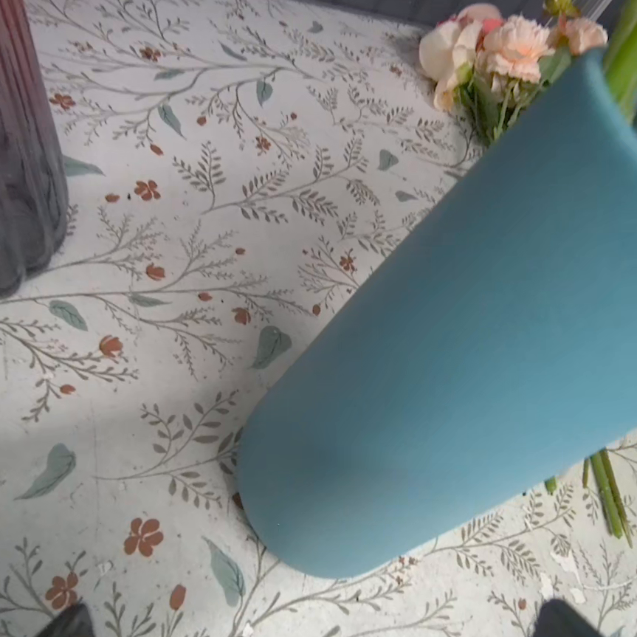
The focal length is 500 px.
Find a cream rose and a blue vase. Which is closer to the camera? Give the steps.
Cream rose: pixel (513, 48), depth ~ 46.7 cm
Blue vase: pixel (567, 297), depth ~ 10.0 cm
Depths: 10.0 < 46.7
Closer: blue vase
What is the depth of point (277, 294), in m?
0.318
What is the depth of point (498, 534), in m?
0.298
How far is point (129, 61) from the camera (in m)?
0.364
